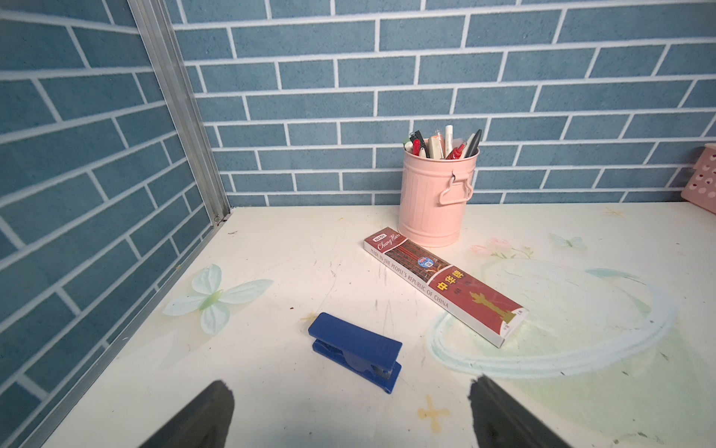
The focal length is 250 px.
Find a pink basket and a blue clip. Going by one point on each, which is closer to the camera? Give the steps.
Pink basket: at (436, 193), depth ~ 31.2 cm
Blue clip: at (366, 352), depth ~ 20.2 cm
Comparison: 20.2 < 31.2
Closer to the camera: blue clip
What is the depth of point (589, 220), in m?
0.397
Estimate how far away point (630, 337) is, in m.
0.234
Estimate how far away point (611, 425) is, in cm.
18.0
